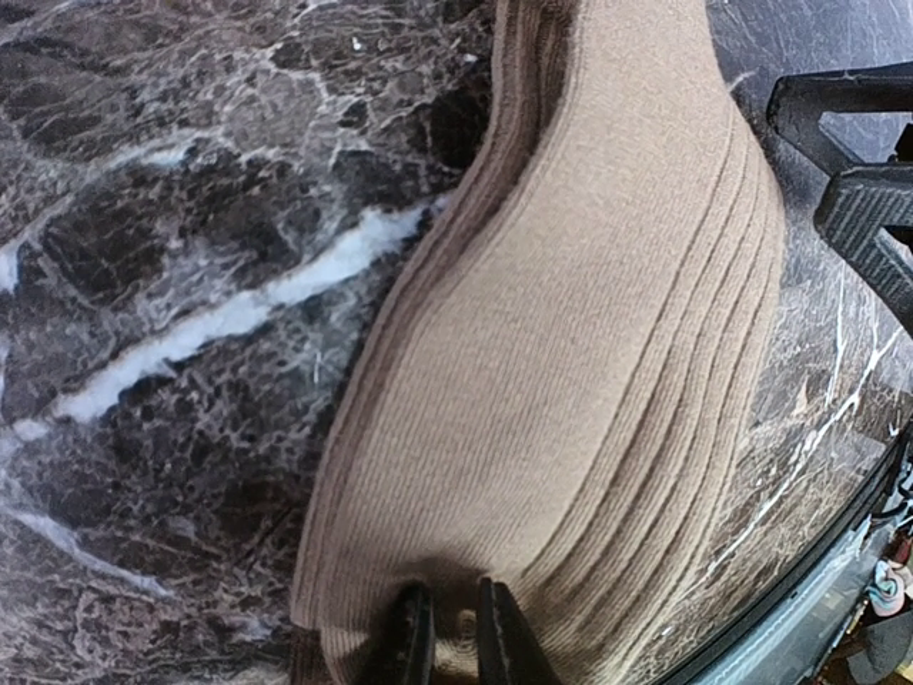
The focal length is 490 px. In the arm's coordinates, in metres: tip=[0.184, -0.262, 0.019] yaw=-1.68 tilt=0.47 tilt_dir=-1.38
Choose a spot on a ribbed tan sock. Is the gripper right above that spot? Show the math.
Ribbed tan sock: at (539, 420)
Going straight down, the gripper lands at: (455, 603)
Error right in the picture: about 0.017 m
Error up in the picture: about 0.040 m
Picture right, in the arm's axes = (cos(yaw), sin(yaw)) = (cos(-1.68), sin(-1.68)) = (-0.109, -0.994)
Picture up, in the arm's axes = (-sin(yaw), cos(yaw)) = (0.994, -0.109)
Move = error right * picture right + error up * picture up = 0.017 * (-0.109, -0.994) + 0.040 * (0.994, -0.109) = (0.038, -0.021) m
Goal = tip + move = (0.184, -0.262) + (0.038, -0.021) = (0.222, -0.283) m
Length of the move = sqrt(0.038^2 + (-0.021)^2) = 0.043 m
Lined up (within 0.02 m)? 0.043 >= 0.02, so no
